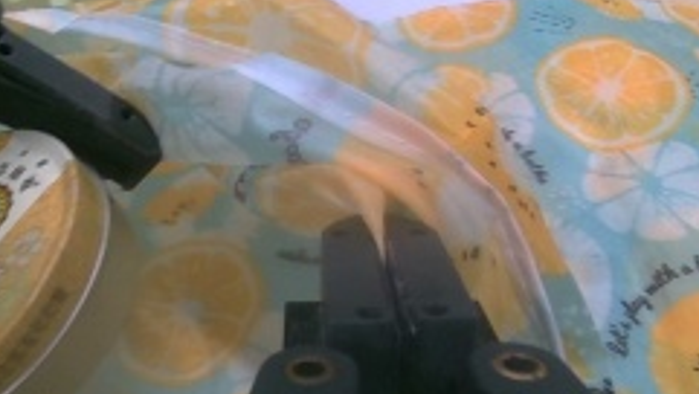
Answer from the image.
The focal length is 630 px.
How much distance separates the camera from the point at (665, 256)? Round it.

8 inches

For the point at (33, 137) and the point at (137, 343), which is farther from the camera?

the point at (137, 343)

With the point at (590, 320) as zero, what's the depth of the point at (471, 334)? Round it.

-4 inches

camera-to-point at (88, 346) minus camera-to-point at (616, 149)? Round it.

-5 inches

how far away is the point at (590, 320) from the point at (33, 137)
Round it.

6 inches

